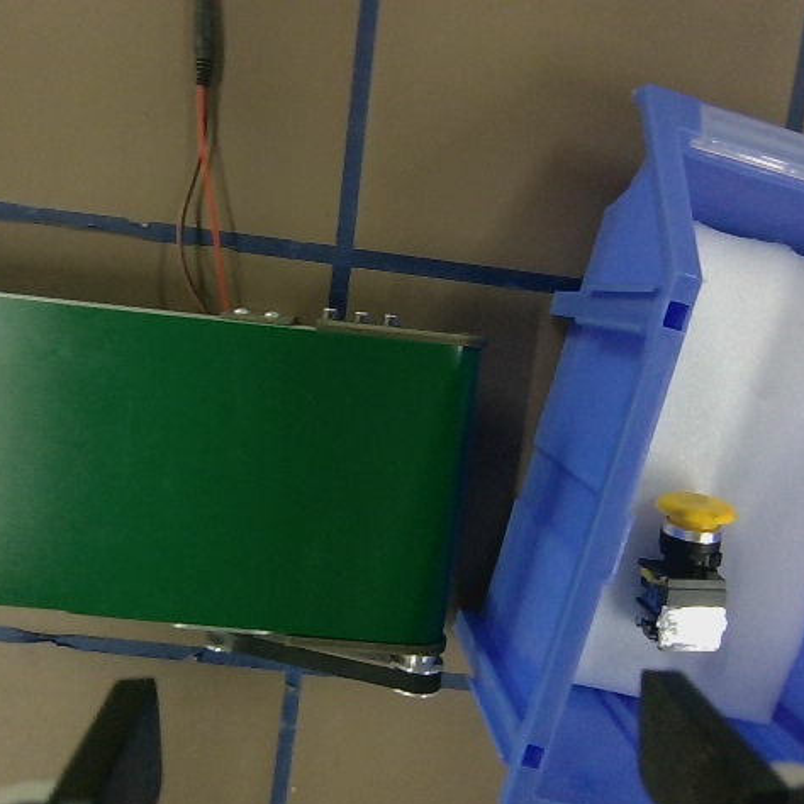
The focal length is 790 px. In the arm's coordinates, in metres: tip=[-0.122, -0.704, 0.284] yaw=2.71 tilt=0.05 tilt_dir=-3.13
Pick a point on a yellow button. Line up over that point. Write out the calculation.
Yellow button: at (696, 513)
Going straight down, the gripper lands at: (341, 488)
Gap right in the image ~ 0.181 m
Gap up in the image ~ -0.021 m
Image right, in the arm's axes = (cos(yaw), sin(yaw)) = (cos(2.71), sin(2.71)) = (-0.908, 0.418)
Image up, in the arm's axes = (-sin(yaw), cos(yaw)) = (-0.418, -0.908)
Move = gap right * image right + gap up * image up = 0.181 * (-0.908, 0.418) + (-0.021) * (-0.418, -0.908) = (-0.156, 0.095) m
Target = tip + move = (-0.122, -0.704) + (-0.156, 0.095) = (-0.278, -0.609) m
Length of the move = sqrt((-0.156)**2 + 0.095**2) = 0.183 m
Lined up before the move (within 0.02 m)? 0.183 >= 0.02, so no
